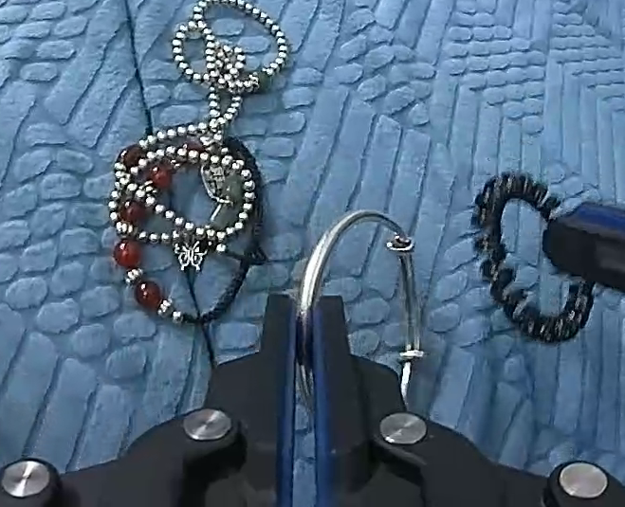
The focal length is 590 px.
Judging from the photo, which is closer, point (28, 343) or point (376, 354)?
point (28, 343)

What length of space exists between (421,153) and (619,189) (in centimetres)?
11.1

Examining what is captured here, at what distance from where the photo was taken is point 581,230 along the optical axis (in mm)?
169

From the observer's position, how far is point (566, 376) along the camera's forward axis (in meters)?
0.197

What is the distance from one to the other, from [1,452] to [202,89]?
127 mm

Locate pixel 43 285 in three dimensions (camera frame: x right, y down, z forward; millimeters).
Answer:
(-73, 11, 147)

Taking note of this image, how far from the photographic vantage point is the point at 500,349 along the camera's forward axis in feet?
0.629

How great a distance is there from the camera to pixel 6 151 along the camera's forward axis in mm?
154

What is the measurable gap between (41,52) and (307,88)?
92 mm

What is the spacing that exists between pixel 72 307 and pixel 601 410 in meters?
0.182

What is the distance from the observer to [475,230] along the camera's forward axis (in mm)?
203

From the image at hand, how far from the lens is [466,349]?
0.187 m

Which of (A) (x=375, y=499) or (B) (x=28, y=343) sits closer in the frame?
(A) (x=375, y=499)

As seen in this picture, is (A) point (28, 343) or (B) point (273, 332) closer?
(B) point (273, 332)

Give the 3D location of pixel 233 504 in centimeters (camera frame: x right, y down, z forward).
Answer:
(-1.0, 3.4, 7.3)

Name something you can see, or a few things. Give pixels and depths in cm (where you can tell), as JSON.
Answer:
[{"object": "thin silver bangle", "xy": [363, 224]}, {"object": "red bead bracelet", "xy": [143, 260]}, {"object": "blue textured sofa cover", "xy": [499, 32], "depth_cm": 25.2}, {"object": "silver bead chain", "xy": [229, 56]}]

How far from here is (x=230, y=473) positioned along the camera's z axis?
0.078 metres

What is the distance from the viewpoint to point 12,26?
168 millimetres
